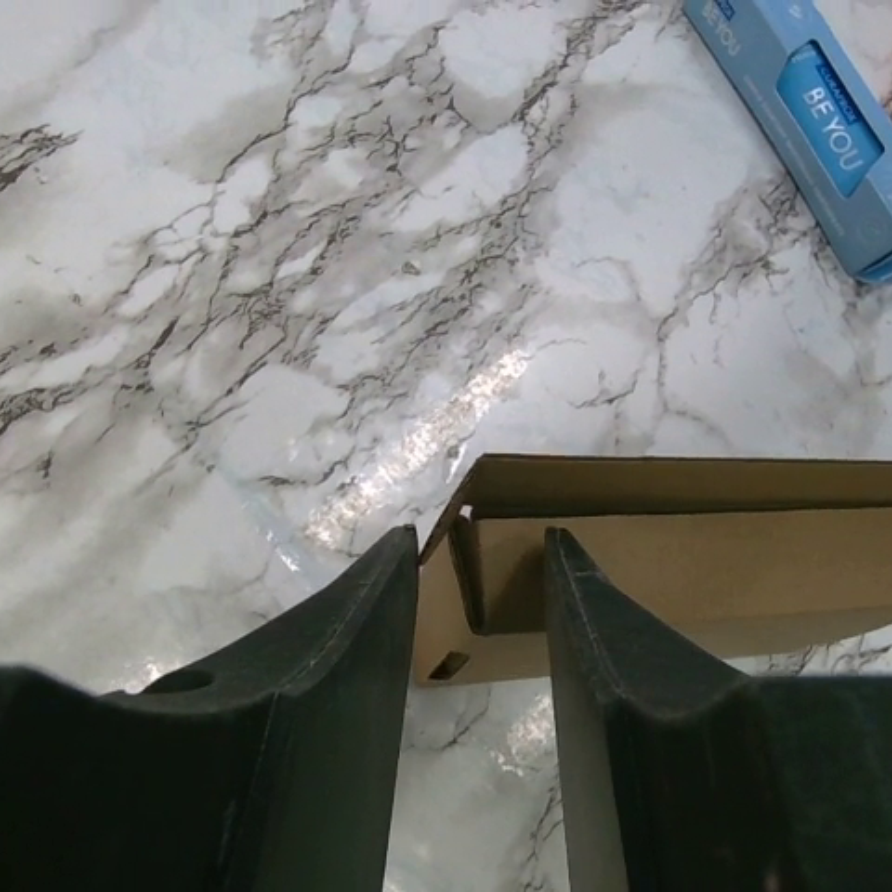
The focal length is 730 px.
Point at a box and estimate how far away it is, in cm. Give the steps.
Location: (874, 203)
Edge pixels: (779, 154), (872, 96)
Apparent size = √((872 - 779)² + (154 - 96)²) = 110 px
Physical size ≈ 4.7 cm
Depth = focal length × physical size / apparent size = 730 × 4.7 / 110 = 31.2 cm
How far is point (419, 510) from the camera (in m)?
0.237
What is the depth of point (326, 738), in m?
0.077
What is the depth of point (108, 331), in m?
0.224
